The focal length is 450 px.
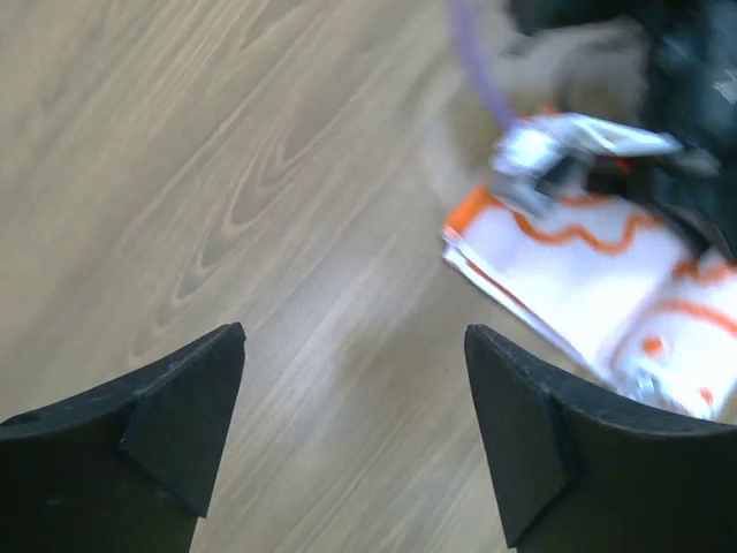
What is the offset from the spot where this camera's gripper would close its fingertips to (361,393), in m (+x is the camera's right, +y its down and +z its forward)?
(-0.001, 0.057, 0.149)

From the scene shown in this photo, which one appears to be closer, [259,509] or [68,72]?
[259,509]

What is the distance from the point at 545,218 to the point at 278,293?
18.6 centimetres

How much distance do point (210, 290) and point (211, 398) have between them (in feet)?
0.646

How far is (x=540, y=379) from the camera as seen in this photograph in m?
0.096

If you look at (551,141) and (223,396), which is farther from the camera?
(551,141)

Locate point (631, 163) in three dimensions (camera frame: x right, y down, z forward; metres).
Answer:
(0.132, -0.061, 0.227)

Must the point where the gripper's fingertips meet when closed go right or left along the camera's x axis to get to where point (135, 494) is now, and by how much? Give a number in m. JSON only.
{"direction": "left", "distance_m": 0.041}

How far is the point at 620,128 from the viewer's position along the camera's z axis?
0.702 ft

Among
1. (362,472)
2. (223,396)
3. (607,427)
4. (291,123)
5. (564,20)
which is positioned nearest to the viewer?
(607,427)

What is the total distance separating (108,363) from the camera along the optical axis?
0.314m

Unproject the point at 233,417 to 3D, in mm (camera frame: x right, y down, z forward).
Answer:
(-94, 91, 304)

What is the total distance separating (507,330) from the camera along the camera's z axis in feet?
0.966

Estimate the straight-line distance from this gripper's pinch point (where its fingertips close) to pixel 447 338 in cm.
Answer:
15.9

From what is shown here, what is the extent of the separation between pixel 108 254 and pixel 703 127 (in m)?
0.365

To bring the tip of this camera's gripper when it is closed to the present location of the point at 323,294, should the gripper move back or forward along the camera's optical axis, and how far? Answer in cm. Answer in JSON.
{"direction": "forward", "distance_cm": 15.7}

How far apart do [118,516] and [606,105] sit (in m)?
0.340

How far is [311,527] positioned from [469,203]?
0.783 feet

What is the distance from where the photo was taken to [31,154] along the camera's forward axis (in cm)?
33.1

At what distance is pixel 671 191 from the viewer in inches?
8.85

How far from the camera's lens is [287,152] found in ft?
1.035

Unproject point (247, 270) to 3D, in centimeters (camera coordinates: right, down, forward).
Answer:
(-8.6, -0.9, 31.2)

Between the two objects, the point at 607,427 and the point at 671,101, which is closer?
the point at 607,427

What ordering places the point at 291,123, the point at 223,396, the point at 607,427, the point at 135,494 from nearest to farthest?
1. the point at 607,427
2. the point at 135,494
3. the point at 223,396
4. the point at 291,123

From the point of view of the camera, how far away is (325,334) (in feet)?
0.997

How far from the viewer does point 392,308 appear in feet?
0.990

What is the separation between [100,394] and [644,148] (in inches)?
9.35
